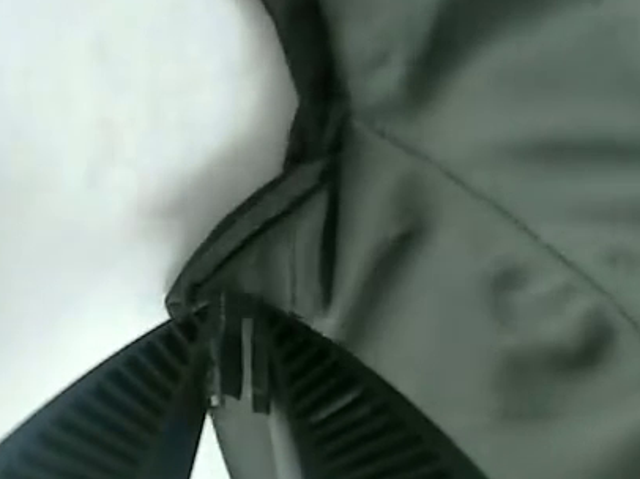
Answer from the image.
Along the viewing direction, how far away is pixel (404, 19)? I need it in centimeters.
Answer: 13.0
Estimate the camera's range to pixel (607, 199). I need it in centimeters.
Answer: 14.3
Not the pixel distance, the real one: how far is pixel (174, 18) from pixel (404, 19)? I need it in centimeters.
Answer: 4.2
What's the z-distance of pixel (46, 73) from the camera? I need it in centimeters.
Answer: 12.7
how far away is pixel (101, 81) from the camera in this shot
I need it in centimeters.
Answer: 12.9
How far from the camera would you say pixel (590, 93) is? I need it in centimeters.
Answer: 13.6
